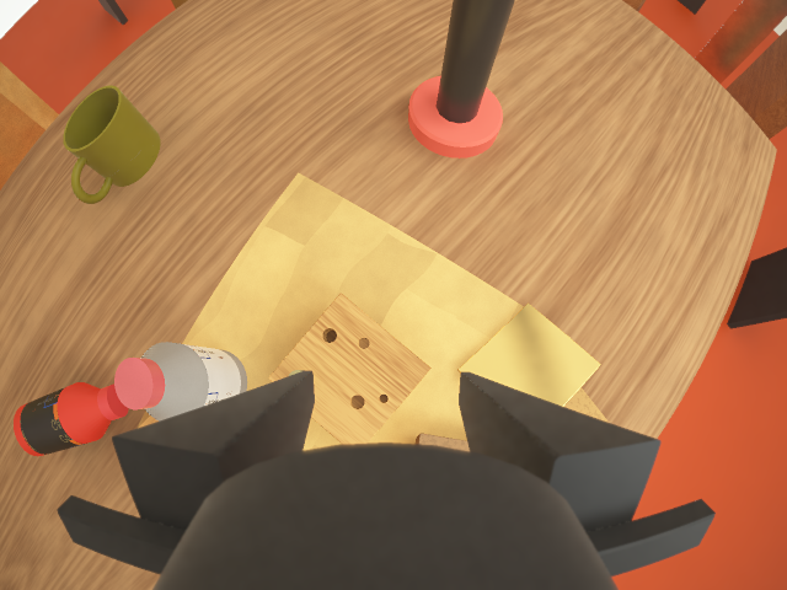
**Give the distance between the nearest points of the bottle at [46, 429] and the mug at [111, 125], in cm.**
17.4 centimetres

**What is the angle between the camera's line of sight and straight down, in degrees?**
11 degrees

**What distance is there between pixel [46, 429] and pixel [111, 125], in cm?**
28.5 centimetres

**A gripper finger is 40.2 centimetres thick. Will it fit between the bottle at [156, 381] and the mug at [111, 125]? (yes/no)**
No

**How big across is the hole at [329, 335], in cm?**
1.0 centimetres

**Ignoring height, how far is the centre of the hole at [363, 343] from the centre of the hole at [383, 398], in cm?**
4.0 centimetres

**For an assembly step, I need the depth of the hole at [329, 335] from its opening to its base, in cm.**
1.5 centimetres

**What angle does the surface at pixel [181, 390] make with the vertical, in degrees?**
30 degrees

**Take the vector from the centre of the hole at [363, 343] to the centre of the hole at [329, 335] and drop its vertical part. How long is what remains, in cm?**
2.4 centimetres

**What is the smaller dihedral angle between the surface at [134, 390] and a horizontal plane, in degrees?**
0 degrees

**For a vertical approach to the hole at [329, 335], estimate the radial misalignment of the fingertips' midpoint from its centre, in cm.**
5.0 centimetres

